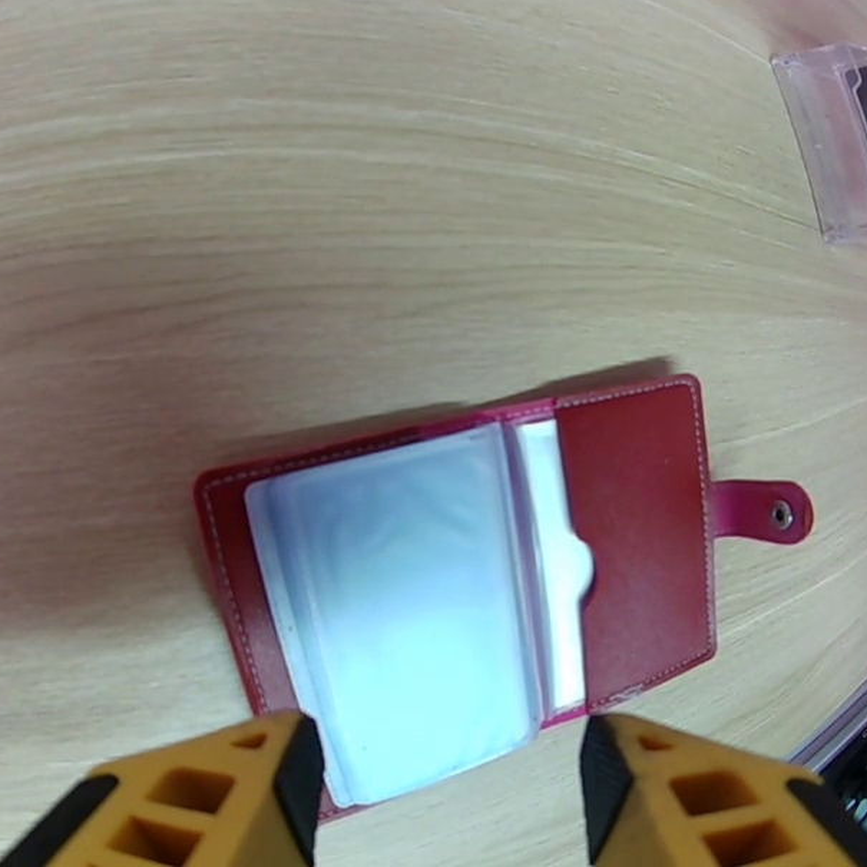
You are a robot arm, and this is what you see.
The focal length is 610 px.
Q: How far forward must the end effector still travel before its fingertips draw even with the red card holder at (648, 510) (cm)? Return JSON.
A: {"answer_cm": 9.2}
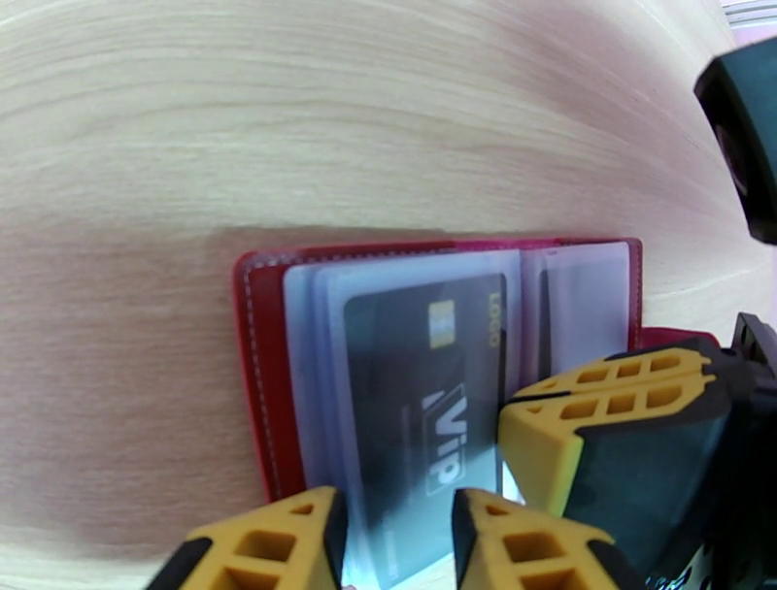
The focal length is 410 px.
Q: How far forward must the end effector still travel before its fingertips draw even with the black VIP credit card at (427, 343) (cm)? Return JSON.
A: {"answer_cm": 2.6}
